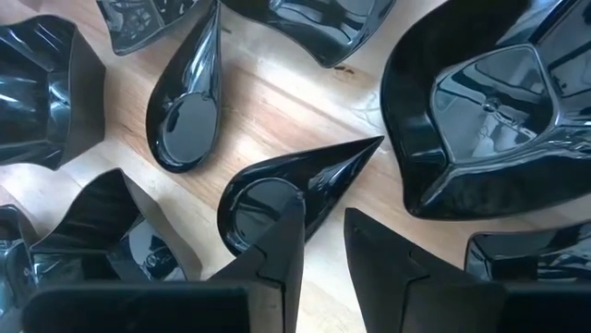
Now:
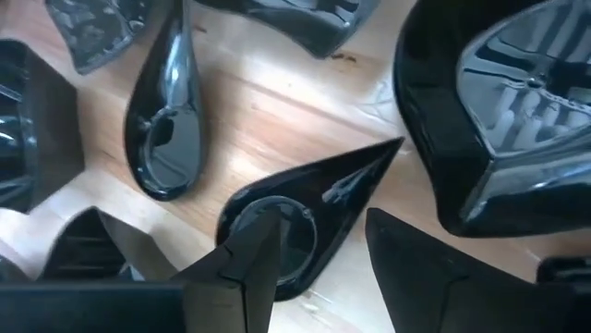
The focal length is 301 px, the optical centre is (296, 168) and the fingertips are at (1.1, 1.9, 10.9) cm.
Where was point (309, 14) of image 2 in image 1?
[320, 30]
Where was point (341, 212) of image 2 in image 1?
[326, 195]
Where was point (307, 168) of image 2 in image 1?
[301, 156]
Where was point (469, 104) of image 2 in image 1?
[439, 118]
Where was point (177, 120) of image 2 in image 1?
[196, 105]
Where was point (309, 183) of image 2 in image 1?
[303, 169]
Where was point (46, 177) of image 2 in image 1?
[73, 141]
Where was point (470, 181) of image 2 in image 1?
[431, 178]
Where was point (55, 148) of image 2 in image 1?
[84, 117]
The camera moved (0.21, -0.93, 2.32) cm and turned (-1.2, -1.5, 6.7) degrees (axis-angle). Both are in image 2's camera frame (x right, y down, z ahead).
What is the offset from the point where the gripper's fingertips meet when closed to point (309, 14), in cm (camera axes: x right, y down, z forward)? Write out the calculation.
Match in image 1: (320, 30)
Lens distortion: small
Corrected for the turn = (320, 30) rotated by (1.2, 1.5, -6.7) degrees = (311, 20)
Parallax in y = 20 - 14 = 6 px, too small to triangulate
Estimated depth ≈ 10.0 cm
Right of the camera = (x - centre x) · depth / focal length = (309 - 296) · 10.0 / 301 = 0.4 cm
Down from the camera = (y - centre y) · depth / focal length = (14 - 168) · 10.0 / 301 = -5.1 cm
Offset = (right, down, depth) - fingertips = (0.4, -5.1, 10.0) - (1.1, 1.9, 10.9) = (-0.7, -7.0, -0.9) cm
Would closing now pinch that exact spot? no
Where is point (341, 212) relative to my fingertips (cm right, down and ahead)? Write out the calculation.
Match in image 1: (326, 195)
Lens distortion: small
Corrected for the turn = (326, 195) rotated by (1.2, 1.5, -6.7) degrees = (336, 185)
Parallax in y = 185 - 212 = -27 px
Pixels from centre = 185 - 168 = 17 px
Depth = (focal length · move down - pixels from centre · move ahead) / parallax = (301 · (-0.93) - 17 · 2.32) / (-27) = (-279.93 - 39.44) / (-27) = -319.37 / (-27) = 11.8 cm
Right of the camera = (x - centre x) · depth / focal length = (341 - 296) · 11.8 / 301 = 1.8 cm
Down from the camera = (y - centre y) · depth / focal length = (212 - 168) · 11.8 / 301 = 1.7 cm
Offset = (right, down, depth) - fingertips = (1.8, 1.7, 11.8) - (1.1, 1.9, 10.9) = (0.7, -0.2, 0.9) cm
Would closing now pinch that exact spot? maybe
